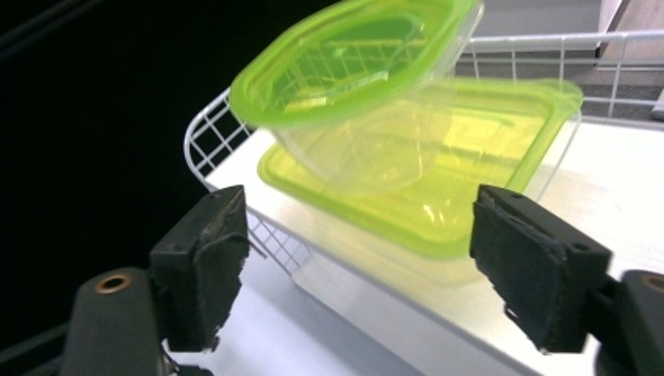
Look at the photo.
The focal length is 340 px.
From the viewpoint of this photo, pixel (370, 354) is 14.1 inches away.
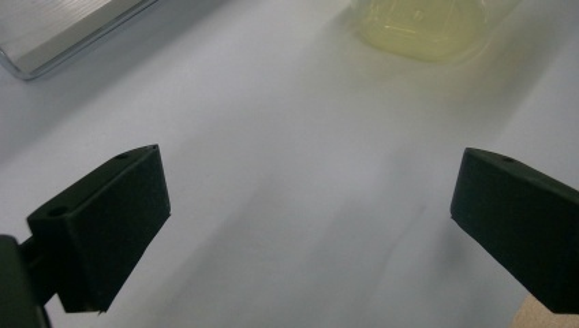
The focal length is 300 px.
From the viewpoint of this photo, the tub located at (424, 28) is 6.6 inches away.
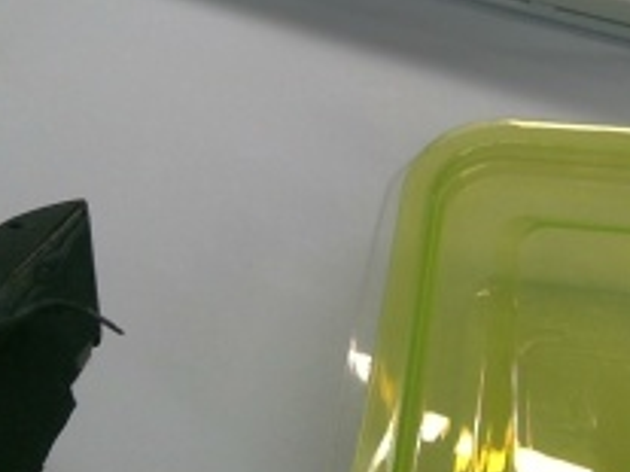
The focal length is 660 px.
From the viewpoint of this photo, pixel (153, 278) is 8.0 inches away.
